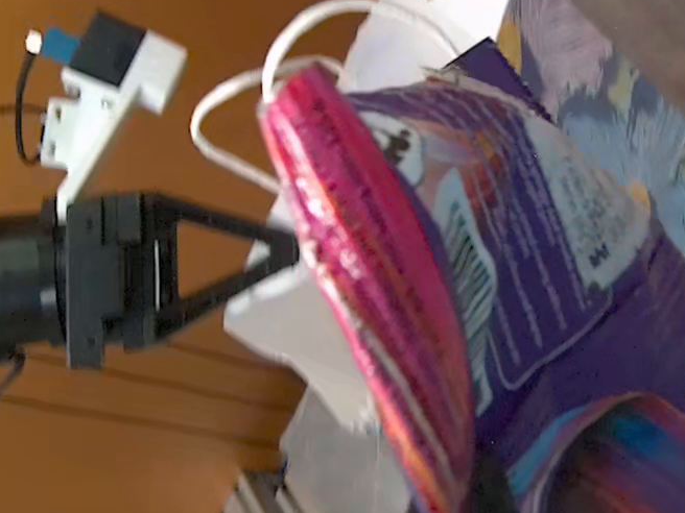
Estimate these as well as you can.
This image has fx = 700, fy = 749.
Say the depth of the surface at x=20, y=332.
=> about 34.4 centimeters
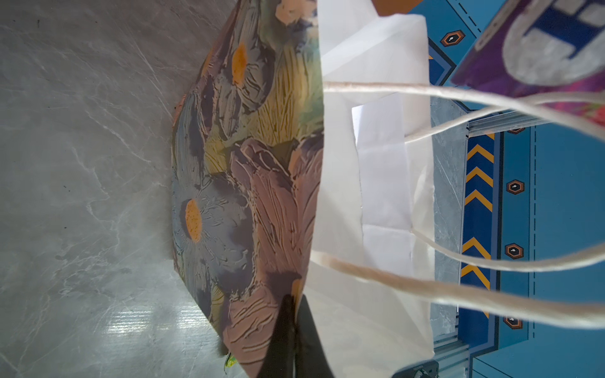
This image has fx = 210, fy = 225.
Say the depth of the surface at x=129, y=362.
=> about 26.8 centimeters
